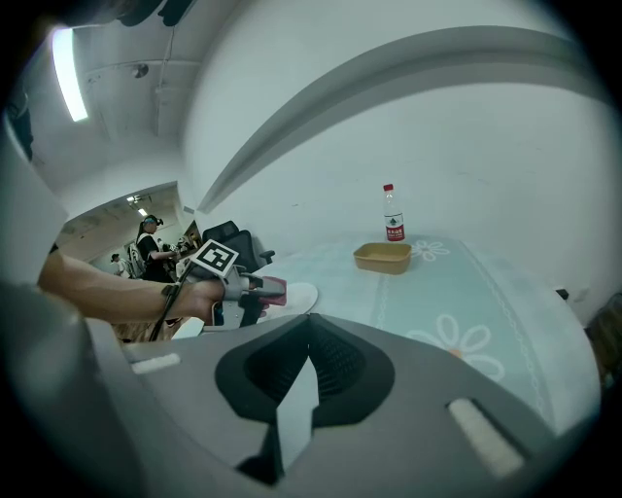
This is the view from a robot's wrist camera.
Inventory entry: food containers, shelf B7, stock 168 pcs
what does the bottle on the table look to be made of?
It looks like clear plastic.
Is the surface at (390,194) out past 86 centimetres from the camera?
no
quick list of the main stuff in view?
bottle, tan container, white dish, table, office chair, grippers, people
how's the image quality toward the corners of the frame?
dark, with heavy fisheye distortion
the depth at the surface at (373,302)? Roughly is fine.
29 centimetres
I'm checking: the red-capped bottle at (394,223) further than 20 centimetres from the camera?
yes
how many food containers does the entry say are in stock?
The entry lists 168 pcs in stock.
